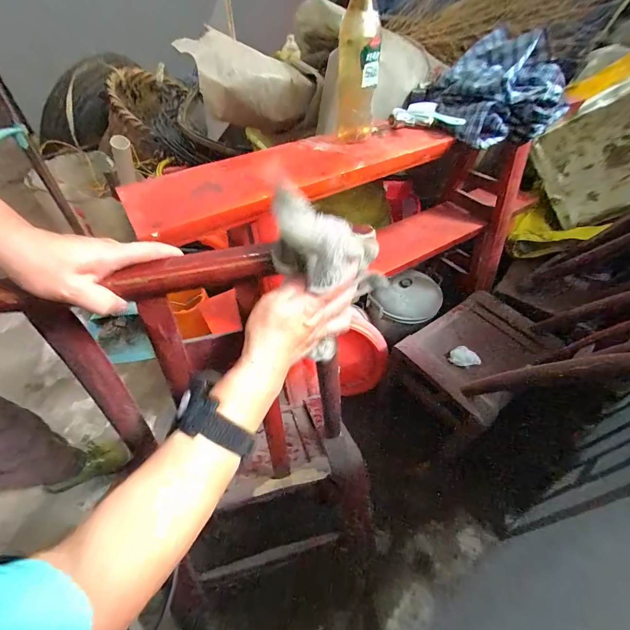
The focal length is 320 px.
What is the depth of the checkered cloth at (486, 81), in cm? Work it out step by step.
Edges: (446, 129), (548, 48)
True size ≈ 23.9 cm
Size in pixels = sqrt((548 - 446)^2 + (129 - 48)^2) = 130 px
Distance = focal length * true size / size in pixels = 320 * 23.9 / 130 = 58.8 cm
